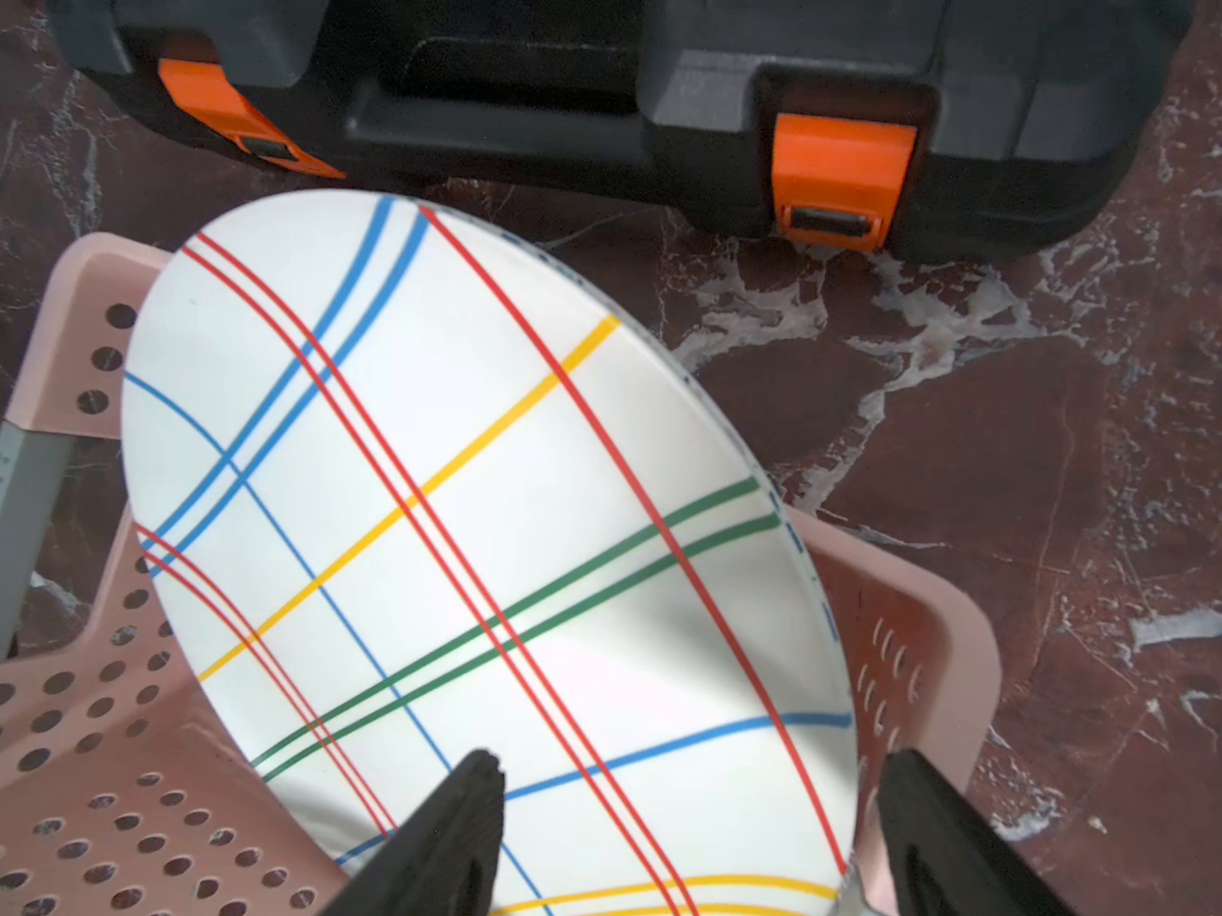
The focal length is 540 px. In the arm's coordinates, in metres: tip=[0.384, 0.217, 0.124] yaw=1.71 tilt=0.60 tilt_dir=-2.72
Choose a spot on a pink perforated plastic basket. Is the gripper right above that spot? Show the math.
Pink perforated plastic basket: at (125, 842)
Where the gripper would land: (713, 727)
Offset right in the image ≈ -0.236 m
Offset up in the image ≈ -0.072 m
Image right, in the arm's axes = (cos(yaw), sin(yaw)) = (cos(1.71), sin(1.71)) = (-0.139, 0.990)
Image up, in the arm's axes = (-sin(yaw), cos(yaw)) = (-0.990, -0.139)
Move = offset right * image right + offset up * image up = -0.236 * (-0.139, 0.990) + (-0.072) * (-0.990, -0.139) = (0.104, -0.224) m
New position = tip + move = (0.384, 0.217) + (0.104, -0.224) = (0.488, -0.007) m
Length of the move = sqrt(0.104^2 + (-0.224)^2) = 0.247 m
Lined up (within 0.02 m)? 0.247 >= 0.02, so no
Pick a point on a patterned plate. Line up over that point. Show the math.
Patterned plate: at (465, 532)
Where the gripper would land: (713, 727)
Offset right in the image ≈ -0.061 m
Offset up in the image ≈ 0.040 m
Image right, in the arm's axes = (cos(yaw), sin(yaw)) = (cos(1.71), sin(1.71)) = (-0.139, 0.990)
Image up, in the arm's axes = (-sin(yaw), cos(yaw)) = (-0.990, -0.139)
Move = offset right * image right + offset up * image up = -0.061 * (-0.139, 0.990) + 0.040 * (-0.990, -0.139) = (-0.031, -0.066) m
New position = tip + move = (0.384, 0.217) + (-0.031, -0.066) = (0.353, 0.151) m
Length of the move = sqrt((-0.031)^2 + (-0.066)^2) = 0.073 m
Lined up before the move (within 0.02 m)? 0.073 >= 0.02, so no
